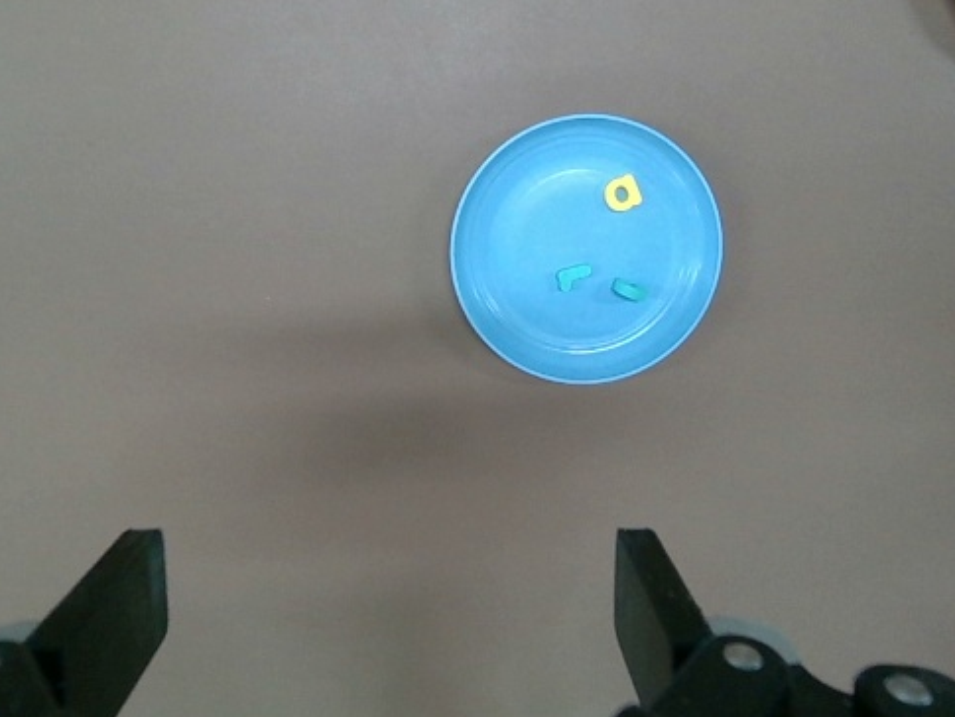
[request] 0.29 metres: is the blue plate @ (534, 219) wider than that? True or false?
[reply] False.
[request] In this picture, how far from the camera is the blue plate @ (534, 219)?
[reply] From the lens, the blue plate @ (534, 219) is about 0.564 metres away.
